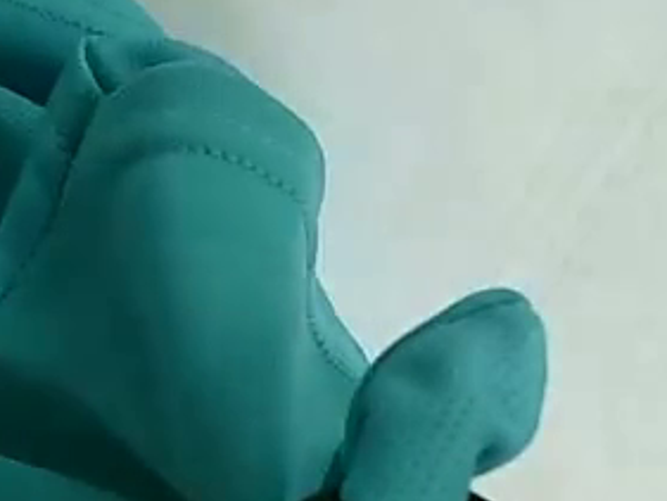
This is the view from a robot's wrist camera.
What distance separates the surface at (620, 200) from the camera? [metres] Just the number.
0.266

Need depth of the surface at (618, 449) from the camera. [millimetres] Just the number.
267

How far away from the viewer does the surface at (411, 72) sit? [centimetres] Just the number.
25.6

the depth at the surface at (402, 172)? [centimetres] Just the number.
25.6

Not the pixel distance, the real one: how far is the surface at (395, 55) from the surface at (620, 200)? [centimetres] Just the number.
6.7

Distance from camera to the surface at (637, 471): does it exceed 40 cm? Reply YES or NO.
NO

